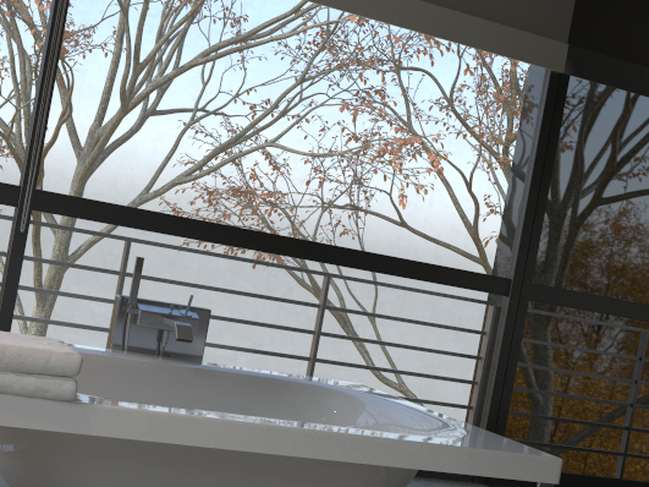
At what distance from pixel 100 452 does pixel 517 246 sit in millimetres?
3188

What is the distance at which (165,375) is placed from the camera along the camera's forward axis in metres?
4.12

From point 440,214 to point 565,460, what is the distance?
267 cm

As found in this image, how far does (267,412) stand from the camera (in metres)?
4.28

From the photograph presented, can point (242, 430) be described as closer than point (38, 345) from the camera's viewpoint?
No

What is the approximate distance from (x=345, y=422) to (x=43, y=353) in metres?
1.77

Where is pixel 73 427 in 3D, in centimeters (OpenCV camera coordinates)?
(-66, 49, 281)

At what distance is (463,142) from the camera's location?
25.4 feet

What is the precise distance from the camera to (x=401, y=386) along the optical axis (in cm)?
2062

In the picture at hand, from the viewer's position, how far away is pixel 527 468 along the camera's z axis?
349 centimetres

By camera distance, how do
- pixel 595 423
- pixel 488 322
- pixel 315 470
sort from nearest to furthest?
pixel 315 470, pixel 595 423, pixel 488 322

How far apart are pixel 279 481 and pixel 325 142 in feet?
12.9

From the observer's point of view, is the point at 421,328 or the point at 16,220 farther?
the point at 421,328

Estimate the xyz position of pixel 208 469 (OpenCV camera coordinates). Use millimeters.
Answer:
(-351, 682, 3251)

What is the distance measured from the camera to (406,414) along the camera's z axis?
412cm

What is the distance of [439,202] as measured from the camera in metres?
7.65

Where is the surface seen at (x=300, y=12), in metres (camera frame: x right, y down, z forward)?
(-0.43, -3.96, 18.74)

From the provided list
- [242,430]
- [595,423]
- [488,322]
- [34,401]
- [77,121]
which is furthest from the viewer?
[488,322]

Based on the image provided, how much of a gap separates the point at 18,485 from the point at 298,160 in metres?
4.00

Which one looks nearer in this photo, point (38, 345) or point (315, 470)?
point (38, 345)

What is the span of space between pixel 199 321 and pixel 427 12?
2038mm

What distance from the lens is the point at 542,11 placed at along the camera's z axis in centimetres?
571

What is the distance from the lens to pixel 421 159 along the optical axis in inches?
297
